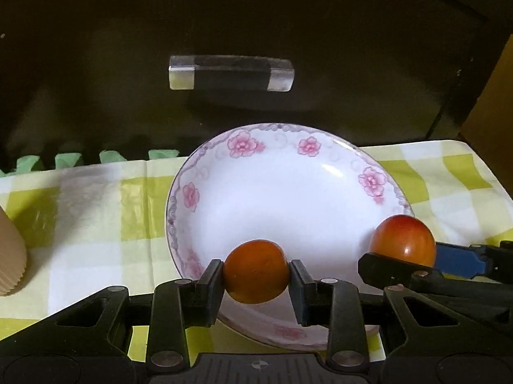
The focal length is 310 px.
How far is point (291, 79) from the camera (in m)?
0.218
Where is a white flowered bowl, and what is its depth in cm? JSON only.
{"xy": [295, 187], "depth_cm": 25.7}
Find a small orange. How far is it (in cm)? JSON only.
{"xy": [256, 274], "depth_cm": 13.8}
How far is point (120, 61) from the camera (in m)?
0.198
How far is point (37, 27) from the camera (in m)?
0.155
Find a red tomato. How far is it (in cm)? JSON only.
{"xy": [403, 237], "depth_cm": 16.4}
